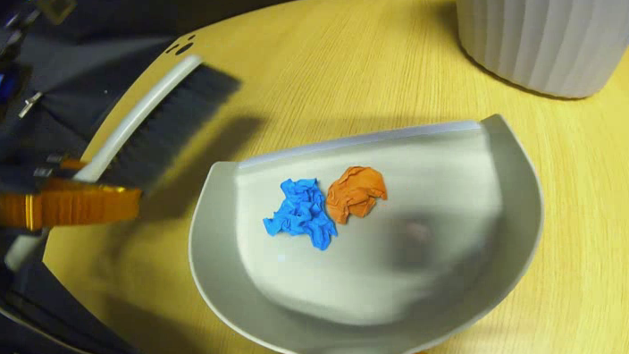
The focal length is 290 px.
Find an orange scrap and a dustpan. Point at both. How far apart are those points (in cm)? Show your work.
Orange scrap: pixel (357, 193), depth ≈ 17.9 cm
Dustpan: pixel (367, 283), depth ≈ 16.2 cm
Difference in the image plane ≈ 6.1 cm
Depth difference = 17.9 − 16.2 = 1.7 cm
Straight-line distance = √(difference in the image plane² + depth difference²) = √(6.1² + 1.7²) = 6.3 cm
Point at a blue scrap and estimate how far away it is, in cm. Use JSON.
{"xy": [300, 214], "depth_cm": 18.5}
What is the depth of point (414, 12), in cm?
30.8
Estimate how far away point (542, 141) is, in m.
0.190
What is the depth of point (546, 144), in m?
0.188
